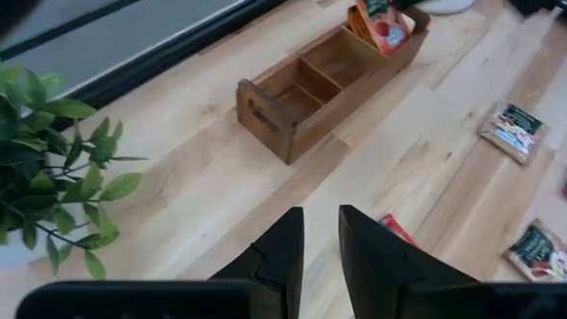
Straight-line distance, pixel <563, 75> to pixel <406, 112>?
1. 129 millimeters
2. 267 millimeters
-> 2
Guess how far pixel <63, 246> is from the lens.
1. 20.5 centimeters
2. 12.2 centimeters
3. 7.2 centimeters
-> 1
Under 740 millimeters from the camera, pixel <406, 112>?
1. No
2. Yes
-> 2
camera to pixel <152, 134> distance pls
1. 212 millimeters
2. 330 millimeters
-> 2
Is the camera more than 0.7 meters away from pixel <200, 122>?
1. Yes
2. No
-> 2
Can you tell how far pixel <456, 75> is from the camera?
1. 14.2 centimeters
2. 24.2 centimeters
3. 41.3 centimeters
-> 3
